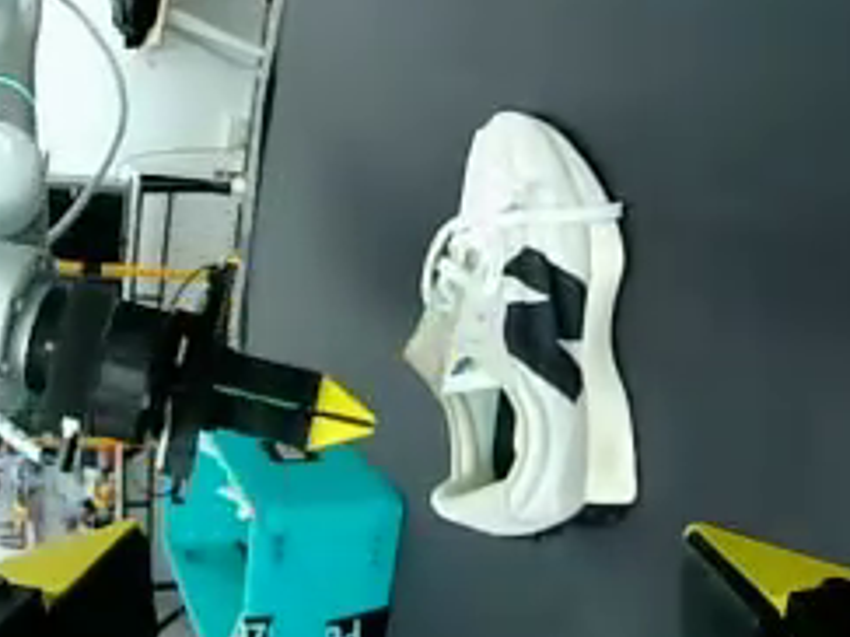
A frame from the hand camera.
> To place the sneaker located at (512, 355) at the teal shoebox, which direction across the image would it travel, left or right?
left
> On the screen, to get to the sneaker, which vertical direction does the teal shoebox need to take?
up
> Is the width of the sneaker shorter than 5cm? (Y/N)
N
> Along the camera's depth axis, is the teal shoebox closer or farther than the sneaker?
farther
